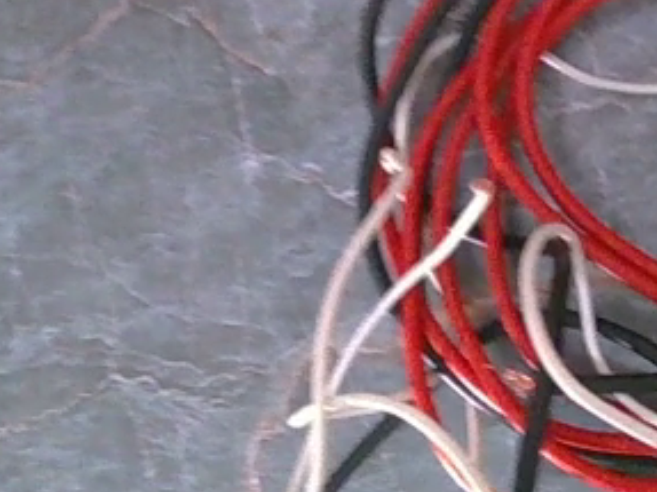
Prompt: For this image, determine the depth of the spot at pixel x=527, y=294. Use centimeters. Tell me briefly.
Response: The spot at pixel x=527, y=294 sits 14.6 cm from the camera.

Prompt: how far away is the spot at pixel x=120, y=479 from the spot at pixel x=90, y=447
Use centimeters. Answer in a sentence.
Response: A straight line from the spot at pixel x=90, y=447 to the spot at pixel x=120, y=479 would be 1.1 cm long.

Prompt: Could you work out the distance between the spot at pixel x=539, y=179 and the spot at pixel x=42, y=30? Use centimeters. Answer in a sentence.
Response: Measured in 3D, the distance from the spot at pixel x=539, y=179 to the spot at pixel x=42, y=30 is 13.4 cm.

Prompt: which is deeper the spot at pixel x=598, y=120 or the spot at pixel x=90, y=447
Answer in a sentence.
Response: Of the two, the spot at pixel x=598, y=120 and the spot at pixel x=90, y=447, the farther is the spot at pixel x=90, y=447.

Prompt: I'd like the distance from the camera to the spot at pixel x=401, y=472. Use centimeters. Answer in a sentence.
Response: Relative to the camera, the spot at pixel x=401, y=472 sits at a depth of 18.1 cm.

